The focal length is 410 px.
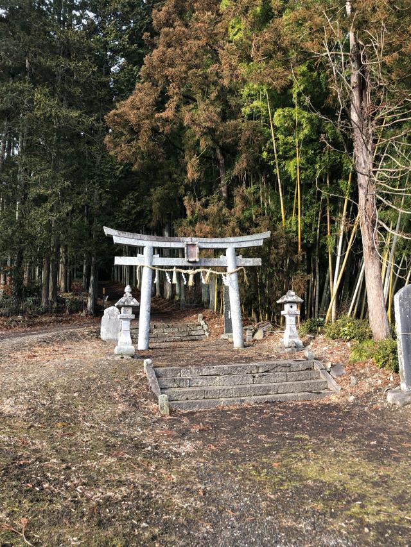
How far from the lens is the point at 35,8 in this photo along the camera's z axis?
16.7 meters

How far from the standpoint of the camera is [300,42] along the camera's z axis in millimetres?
8719

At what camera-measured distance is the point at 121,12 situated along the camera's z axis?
57.9ft

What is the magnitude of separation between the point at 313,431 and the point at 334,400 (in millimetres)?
1420

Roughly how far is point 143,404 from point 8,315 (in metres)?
11.4

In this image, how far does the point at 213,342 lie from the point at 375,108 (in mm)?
6758

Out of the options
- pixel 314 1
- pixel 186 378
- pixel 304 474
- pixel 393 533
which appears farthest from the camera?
pixel 314 1

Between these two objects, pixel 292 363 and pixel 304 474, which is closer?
pixel 304 474

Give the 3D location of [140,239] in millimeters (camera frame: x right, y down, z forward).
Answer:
(-1561, -823, 10000)

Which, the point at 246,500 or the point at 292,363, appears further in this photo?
the point at 292,363

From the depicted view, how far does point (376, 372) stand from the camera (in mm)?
6512

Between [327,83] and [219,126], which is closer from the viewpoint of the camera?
[327,83]

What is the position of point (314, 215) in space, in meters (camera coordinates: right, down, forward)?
(2.85, -1.52, 10.77)

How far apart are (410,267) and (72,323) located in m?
11.6

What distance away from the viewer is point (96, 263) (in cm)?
1653

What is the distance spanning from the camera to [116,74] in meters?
17.0

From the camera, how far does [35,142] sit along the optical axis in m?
16.0

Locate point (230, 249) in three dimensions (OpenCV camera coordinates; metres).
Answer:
(0.63, -0.60, 10.51)

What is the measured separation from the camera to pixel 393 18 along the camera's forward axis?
7.42 metres

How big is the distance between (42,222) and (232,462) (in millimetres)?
12458

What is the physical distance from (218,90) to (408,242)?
24.4 ft

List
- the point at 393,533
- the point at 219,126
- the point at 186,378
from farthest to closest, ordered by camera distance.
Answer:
the point at 219,126 > the point at 186,378 > the point at 393,533

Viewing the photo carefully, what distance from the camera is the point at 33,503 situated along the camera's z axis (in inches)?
123
